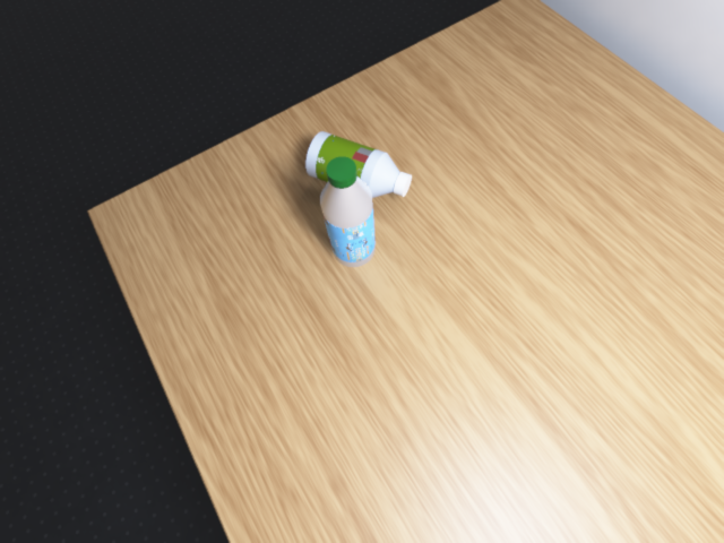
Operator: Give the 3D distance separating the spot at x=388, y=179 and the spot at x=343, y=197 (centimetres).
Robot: Approximately 14.0 cm
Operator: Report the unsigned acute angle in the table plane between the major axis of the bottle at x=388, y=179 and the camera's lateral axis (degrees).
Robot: Approximately 26°
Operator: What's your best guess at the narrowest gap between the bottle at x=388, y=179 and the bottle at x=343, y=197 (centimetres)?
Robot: Approximately 3.9 cm
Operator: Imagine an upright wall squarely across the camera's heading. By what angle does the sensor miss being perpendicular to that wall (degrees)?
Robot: Approximately 25°
